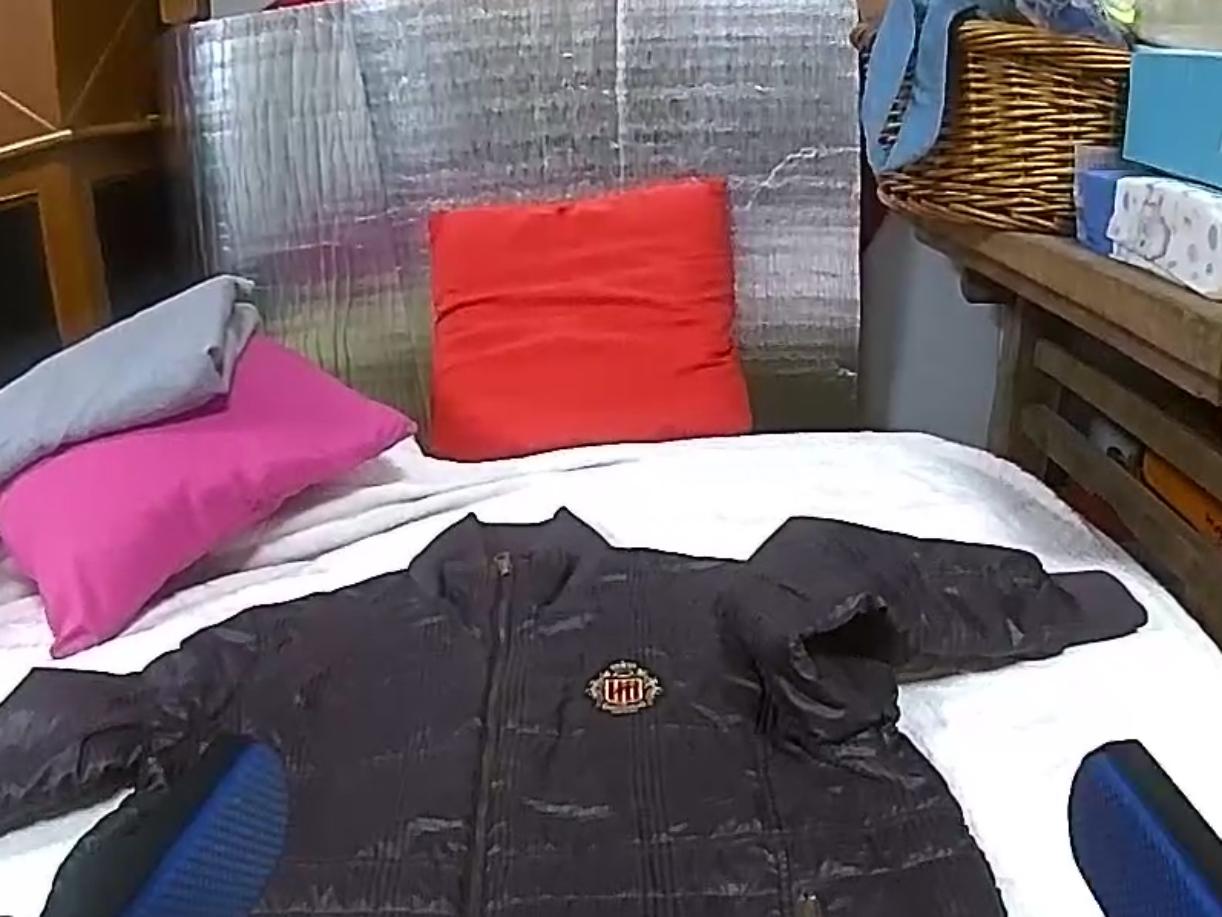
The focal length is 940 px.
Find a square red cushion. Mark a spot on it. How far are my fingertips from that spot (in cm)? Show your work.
Where the fingertips would meet: pixel (675, 723), depth ≈ 12.9 cm
Square red cushion: pixel (588, 318), depth ≈ 118.5 cm
Ahead = object depth - fingertip depth = 118.5 - 12.9 = 105.6 cm
Right of the fingertips ≈ -10.2 cm
Down from the fingertips ≈ -22.2 cm
Straight-line distance = sqrt(ahead^2 + right^2 + down^2) = sqrt(105.6^2 + (-10.2)^2 + (-22.2)^2) = 108.4 cm
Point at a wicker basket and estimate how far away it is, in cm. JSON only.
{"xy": [1006, 120], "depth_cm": 85.4}
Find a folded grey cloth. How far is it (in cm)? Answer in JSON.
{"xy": [40, 419], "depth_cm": 74.2}
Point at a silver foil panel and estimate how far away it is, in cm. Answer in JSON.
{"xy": [529, 105], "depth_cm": 122.9}
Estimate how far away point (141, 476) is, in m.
0.736
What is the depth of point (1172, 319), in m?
0.607
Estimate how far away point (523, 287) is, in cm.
121.5
